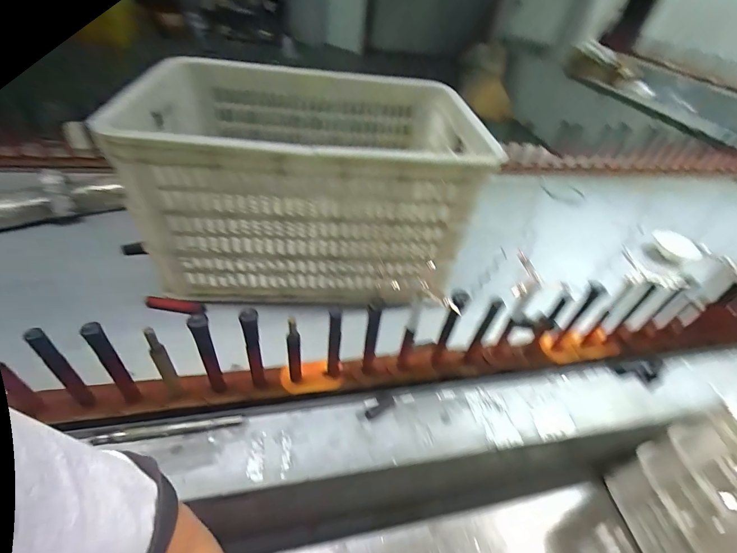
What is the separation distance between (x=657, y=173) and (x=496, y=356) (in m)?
1.224

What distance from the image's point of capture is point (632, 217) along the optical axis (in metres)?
1.186

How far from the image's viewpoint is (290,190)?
1.673ft

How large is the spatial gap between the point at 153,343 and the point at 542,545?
637mm

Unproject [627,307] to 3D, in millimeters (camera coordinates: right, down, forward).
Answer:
(413, 50, 582)

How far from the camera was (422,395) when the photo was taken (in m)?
0.543

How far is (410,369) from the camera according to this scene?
0.538 meters

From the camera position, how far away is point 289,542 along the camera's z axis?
1.740 feet

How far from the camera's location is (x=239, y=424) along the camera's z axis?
0.479 m

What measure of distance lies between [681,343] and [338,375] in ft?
2.052

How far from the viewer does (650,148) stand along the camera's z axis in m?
1.283

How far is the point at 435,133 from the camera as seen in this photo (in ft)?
2.814

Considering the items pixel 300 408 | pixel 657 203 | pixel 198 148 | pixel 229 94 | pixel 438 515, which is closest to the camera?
pixel 198 148

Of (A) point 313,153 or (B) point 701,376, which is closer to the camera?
(A) point 313,153

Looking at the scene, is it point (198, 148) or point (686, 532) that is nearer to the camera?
point (198, 148)

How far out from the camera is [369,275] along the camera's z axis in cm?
63.3

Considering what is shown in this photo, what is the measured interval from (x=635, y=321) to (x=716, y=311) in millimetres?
160

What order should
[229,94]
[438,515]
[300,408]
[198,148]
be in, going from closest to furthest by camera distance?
[198,148], [300,408], [438,515], [229,94]

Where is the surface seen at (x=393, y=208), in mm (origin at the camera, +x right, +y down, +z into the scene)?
(38, -103, 559)

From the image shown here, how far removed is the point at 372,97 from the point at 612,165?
96.6cm

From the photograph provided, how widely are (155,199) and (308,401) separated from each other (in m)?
0.349

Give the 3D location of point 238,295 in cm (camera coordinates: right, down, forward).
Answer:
(-22.6, 3.3, 63.4)

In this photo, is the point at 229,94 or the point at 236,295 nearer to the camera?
the point at 236,295
